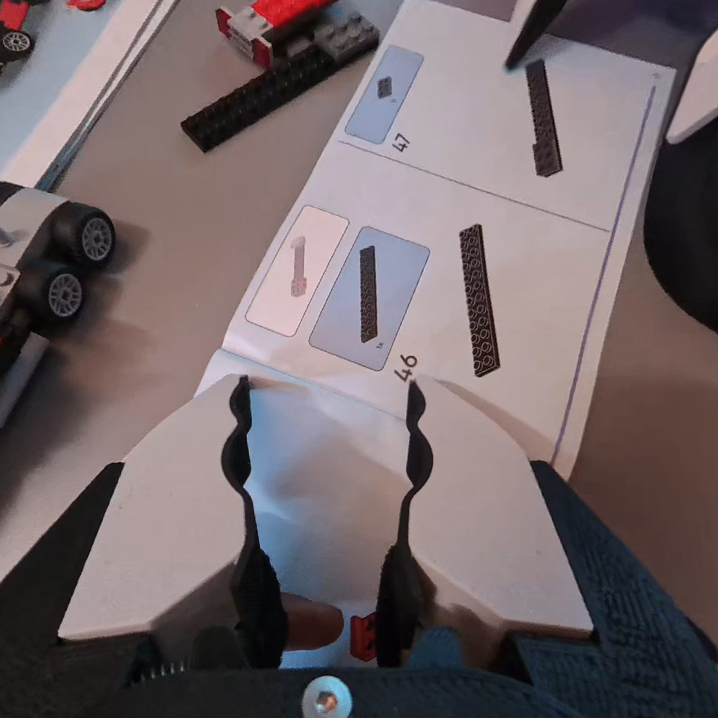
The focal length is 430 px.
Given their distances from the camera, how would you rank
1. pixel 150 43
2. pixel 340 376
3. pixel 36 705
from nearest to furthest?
pixel 36 705
pixel 340 376
pixel 150 43

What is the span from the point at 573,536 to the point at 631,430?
0.095 meters

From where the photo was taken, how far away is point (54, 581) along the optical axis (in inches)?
2.36

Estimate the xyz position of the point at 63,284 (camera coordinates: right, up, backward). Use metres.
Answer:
(-0.101, 0.024, -0.143)

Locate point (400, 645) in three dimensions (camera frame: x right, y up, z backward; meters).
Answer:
(0.012, -0.085, -0.117)

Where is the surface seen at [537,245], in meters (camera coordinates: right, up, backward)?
(0.068, 0.042, -0.177)

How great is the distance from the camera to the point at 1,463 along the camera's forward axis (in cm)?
13.0

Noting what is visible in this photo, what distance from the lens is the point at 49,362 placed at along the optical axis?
0.145 m

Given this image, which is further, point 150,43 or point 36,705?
point 150,43

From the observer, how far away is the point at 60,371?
0.474ft

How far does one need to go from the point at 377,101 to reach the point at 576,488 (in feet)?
0.577

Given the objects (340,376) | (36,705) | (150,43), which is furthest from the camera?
(150,43)

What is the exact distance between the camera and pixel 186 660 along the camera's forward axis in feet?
0.195

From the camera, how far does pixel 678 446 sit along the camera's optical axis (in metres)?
0.149

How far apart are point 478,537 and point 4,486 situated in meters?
0.148

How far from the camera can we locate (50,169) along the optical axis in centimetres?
17.3

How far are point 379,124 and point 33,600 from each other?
0.201m

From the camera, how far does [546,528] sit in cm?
7.5

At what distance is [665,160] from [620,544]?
0.174 metres

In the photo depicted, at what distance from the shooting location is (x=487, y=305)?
0.165 meters

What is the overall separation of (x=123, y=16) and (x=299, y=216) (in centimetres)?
13.5

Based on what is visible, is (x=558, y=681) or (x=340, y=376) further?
(x=340, y=376)
